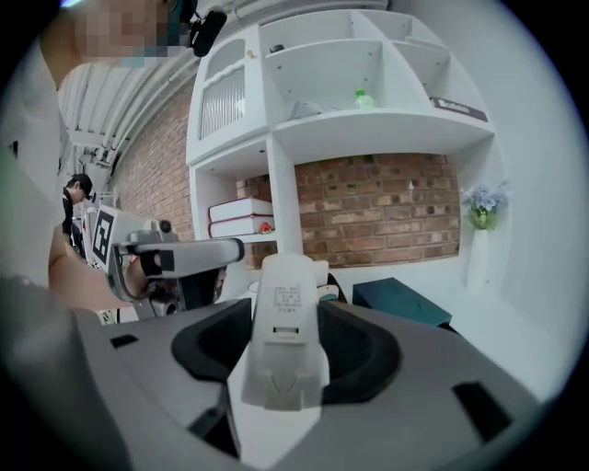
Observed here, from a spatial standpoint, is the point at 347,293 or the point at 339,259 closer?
the point at 347,293

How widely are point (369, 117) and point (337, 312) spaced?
384 millimetres

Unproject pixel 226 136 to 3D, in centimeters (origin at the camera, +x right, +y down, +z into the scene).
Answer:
(-15.5, -25.6, 30.3)

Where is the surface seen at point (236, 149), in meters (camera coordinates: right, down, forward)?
(-0.131, -0.222, 0.319)

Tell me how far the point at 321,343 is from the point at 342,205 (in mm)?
547

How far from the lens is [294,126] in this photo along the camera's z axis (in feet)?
0.903

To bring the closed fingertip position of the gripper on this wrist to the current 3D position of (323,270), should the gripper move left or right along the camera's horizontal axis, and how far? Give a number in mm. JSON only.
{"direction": "right", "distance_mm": 102}

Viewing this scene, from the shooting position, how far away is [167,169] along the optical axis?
86.2 centimetres

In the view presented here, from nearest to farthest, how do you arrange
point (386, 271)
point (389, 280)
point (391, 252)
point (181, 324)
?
point (181, 324), point (389, 280), point (386, 271), point (391, 252)

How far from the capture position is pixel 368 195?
0.508 metres

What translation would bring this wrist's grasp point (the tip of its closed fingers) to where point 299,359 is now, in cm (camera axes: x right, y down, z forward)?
(1.5, 2.4, -3.9)

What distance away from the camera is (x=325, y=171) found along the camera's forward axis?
1.790 feet

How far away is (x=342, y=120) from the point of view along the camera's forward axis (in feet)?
0.821

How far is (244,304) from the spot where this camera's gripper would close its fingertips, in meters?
0.031

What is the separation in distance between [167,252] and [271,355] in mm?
117

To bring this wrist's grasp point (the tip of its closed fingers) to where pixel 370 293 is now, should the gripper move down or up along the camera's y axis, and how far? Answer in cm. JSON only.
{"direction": "down", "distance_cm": 11.0}

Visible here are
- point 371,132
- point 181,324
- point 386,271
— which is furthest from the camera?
point 386,271

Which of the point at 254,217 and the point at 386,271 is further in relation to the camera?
the point at 386,271

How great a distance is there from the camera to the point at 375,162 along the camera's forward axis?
0.476 meters

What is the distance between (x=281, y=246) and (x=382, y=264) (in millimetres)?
486

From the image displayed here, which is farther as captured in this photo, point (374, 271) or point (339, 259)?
point (339, 259)

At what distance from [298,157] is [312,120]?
197 millimetres

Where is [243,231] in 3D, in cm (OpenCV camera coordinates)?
(-12.2, -0.8, 38.6)

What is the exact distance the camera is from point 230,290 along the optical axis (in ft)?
1.632

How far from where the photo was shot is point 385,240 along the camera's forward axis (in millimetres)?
510

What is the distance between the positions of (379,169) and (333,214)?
274mm

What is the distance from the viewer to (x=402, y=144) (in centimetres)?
33.2
